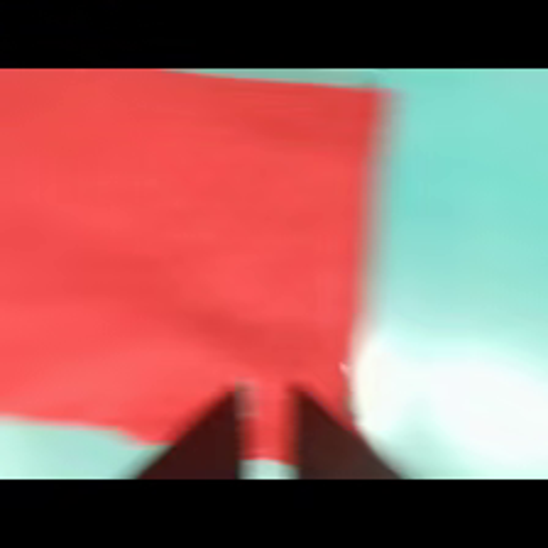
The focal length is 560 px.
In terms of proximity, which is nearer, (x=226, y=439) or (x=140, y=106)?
(x=226, y=439)

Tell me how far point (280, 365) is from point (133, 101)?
0.532ft

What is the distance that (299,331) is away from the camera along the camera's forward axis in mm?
308

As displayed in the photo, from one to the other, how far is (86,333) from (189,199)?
0.339 feet

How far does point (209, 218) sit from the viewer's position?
301mm

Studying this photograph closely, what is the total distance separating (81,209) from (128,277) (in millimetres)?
46

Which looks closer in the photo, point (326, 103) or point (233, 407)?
point (233, 407)

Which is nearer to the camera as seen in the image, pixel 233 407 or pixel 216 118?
pixel 233 407

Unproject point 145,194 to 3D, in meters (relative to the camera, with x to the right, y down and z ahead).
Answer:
(-0.050, -0.060, 0.304)

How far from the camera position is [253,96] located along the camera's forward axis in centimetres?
28.1

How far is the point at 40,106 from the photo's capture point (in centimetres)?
30.2

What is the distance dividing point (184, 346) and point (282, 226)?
89 millimetres

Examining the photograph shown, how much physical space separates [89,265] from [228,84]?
12.6cm

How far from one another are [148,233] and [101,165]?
44 mm

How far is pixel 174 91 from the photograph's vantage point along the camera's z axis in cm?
28.7

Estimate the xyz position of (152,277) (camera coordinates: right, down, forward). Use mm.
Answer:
(-48, -15, 316)

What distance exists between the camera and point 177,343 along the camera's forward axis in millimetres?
323

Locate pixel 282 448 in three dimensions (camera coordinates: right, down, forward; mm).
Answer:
(26, 85, 328)

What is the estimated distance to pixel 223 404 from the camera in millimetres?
141

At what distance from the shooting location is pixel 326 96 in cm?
27.5

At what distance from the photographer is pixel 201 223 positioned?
0.302m
